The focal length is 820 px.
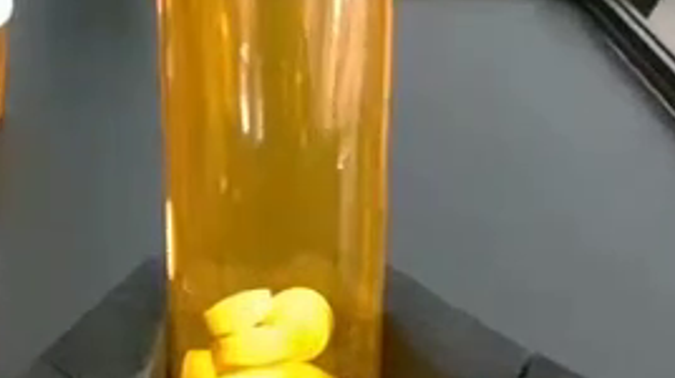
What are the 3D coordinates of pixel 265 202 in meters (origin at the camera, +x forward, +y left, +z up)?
(0.080, 0.007, -0.001)

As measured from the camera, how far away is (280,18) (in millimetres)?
76

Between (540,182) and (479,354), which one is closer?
(479,354)

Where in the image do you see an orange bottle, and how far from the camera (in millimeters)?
(278, 165), 79 millimeters

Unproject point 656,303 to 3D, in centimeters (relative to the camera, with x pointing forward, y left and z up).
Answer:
(42.3, -14.6, -5.3)

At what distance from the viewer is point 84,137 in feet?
1.29

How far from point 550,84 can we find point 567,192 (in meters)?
0.11

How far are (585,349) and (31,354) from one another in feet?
0.78

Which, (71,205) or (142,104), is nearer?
(71,205)

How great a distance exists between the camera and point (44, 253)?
0.33 metres

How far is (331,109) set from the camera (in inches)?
3.13

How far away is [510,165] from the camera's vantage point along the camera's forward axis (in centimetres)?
47.7

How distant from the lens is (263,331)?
0.08 metres

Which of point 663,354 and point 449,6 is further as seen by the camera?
point 449,6

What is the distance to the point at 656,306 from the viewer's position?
422 mm

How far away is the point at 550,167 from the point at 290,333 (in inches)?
16.60

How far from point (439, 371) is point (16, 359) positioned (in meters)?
0.26

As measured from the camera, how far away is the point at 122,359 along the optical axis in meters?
0.07
